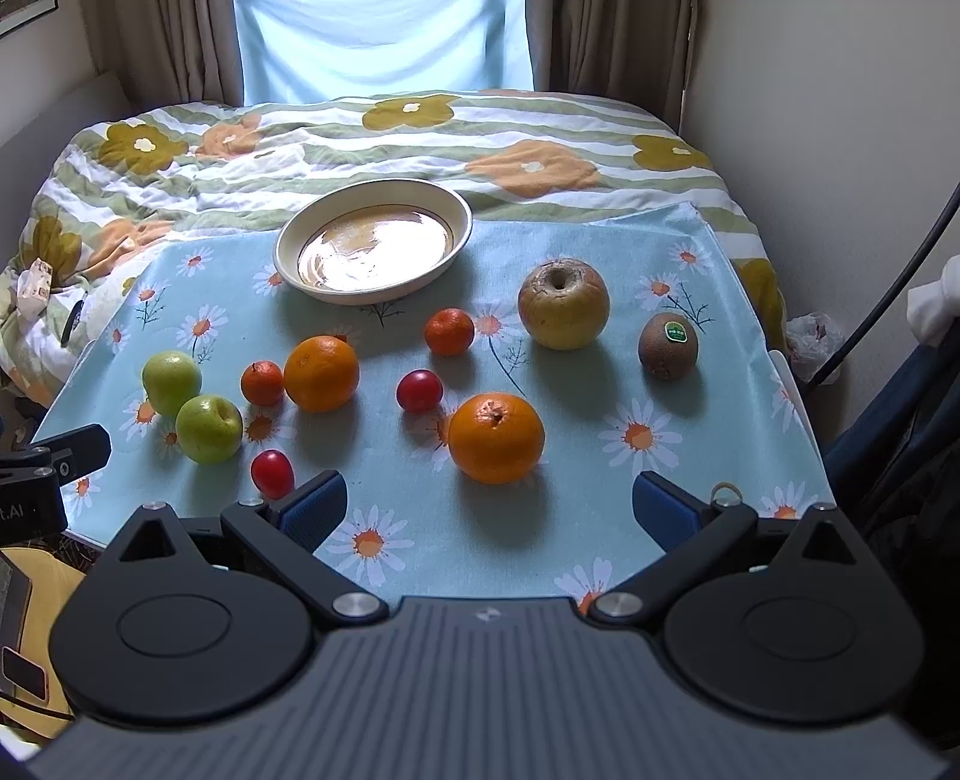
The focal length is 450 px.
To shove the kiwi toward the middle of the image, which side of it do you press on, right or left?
right
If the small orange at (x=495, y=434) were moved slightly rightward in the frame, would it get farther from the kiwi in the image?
no
